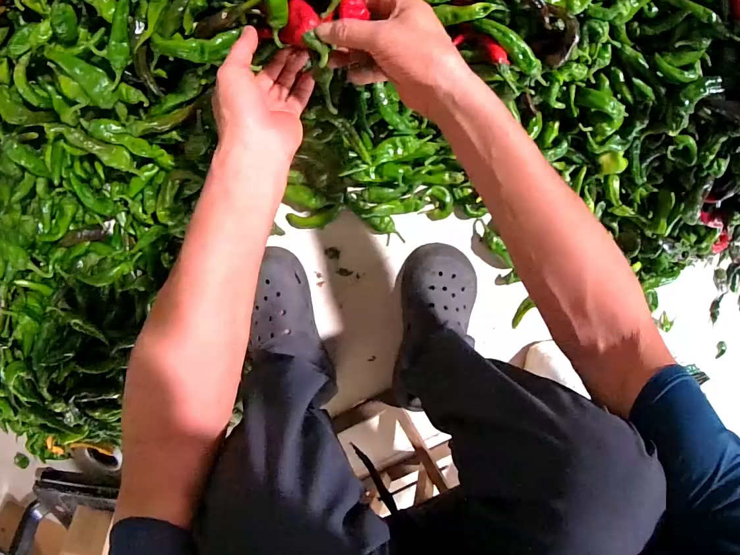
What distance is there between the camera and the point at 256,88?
29.8 centimetres

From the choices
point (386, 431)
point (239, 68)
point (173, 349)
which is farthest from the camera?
point (386, 431)

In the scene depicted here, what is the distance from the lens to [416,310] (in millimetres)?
583

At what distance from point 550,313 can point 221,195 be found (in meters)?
0.28

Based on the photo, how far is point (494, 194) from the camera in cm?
30.2

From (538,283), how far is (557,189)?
0.08 metres

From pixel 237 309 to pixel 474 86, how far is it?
24.1 centimetres

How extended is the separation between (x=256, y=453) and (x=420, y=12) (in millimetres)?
347

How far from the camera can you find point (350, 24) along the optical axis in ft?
0.88

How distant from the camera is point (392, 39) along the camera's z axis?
260mm

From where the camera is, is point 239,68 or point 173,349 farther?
point 239,68

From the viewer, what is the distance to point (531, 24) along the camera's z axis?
0.36 metres

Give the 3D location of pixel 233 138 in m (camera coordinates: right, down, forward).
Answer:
(-0.103, -0.106, 0.283)

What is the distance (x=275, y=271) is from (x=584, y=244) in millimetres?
375

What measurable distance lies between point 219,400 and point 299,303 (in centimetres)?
26.5

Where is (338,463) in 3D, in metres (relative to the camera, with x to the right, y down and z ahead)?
(-0.022, 0.144, 0.289)

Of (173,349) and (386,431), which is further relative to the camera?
(386,431)

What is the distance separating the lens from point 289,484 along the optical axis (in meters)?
0.22

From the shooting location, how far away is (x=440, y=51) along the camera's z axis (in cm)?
26.0

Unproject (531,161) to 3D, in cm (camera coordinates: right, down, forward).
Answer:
(12.0, -8.4, 27.5)

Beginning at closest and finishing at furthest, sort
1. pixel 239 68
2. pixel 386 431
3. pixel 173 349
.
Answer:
pixel 173 349 → pixel 239 68 → pixel 386 431

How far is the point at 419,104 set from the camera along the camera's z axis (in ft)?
0.99
